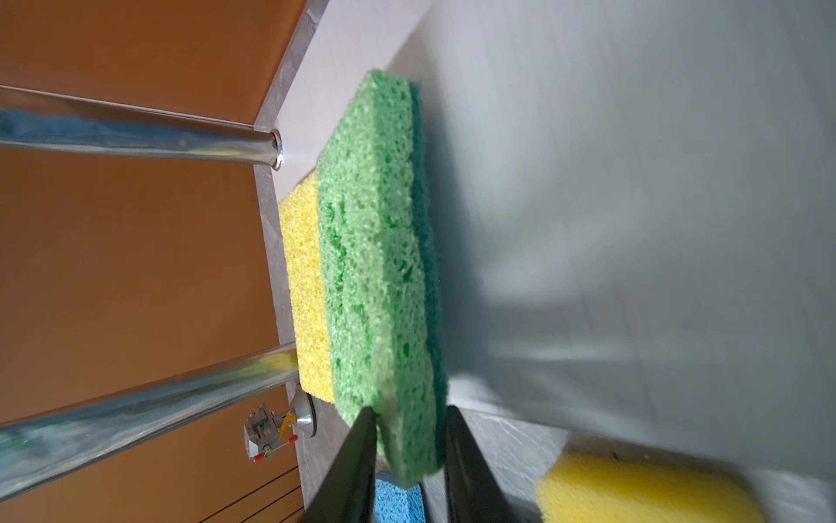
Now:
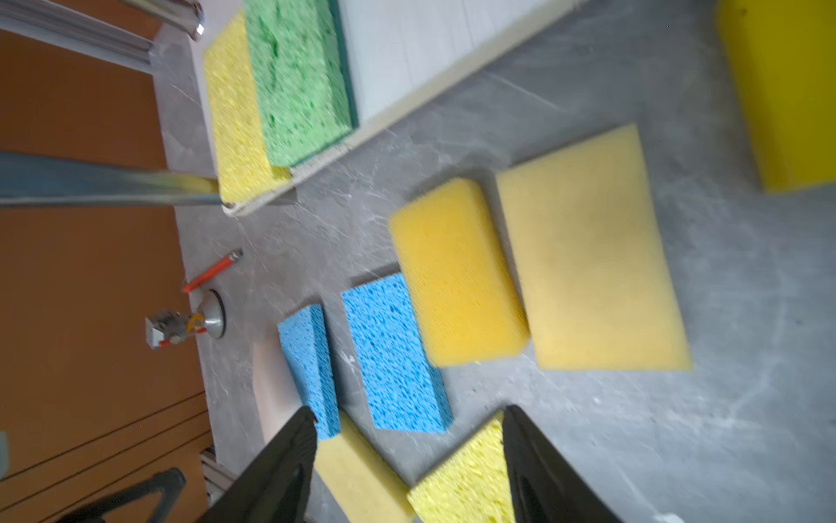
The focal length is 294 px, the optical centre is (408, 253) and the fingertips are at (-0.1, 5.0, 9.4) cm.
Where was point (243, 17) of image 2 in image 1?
[315, 189]
